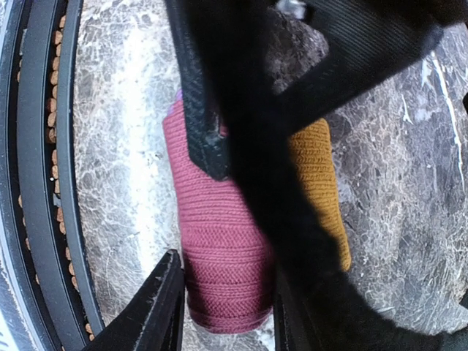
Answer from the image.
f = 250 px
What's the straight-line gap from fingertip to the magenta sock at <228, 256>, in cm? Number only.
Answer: 0.3
